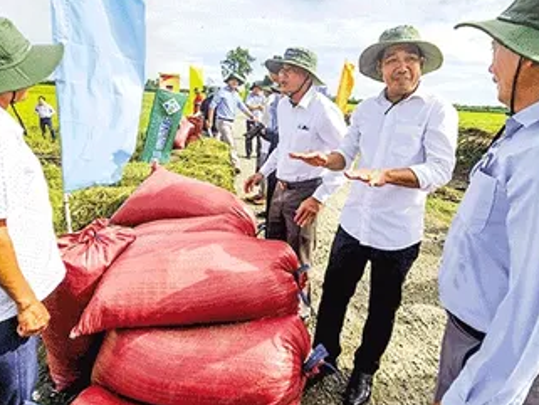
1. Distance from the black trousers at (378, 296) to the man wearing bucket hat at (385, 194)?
About 0.46 m.
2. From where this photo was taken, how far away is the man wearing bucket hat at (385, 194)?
About 2.04 m.
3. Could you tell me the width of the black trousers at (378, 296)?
About 0.33 m.
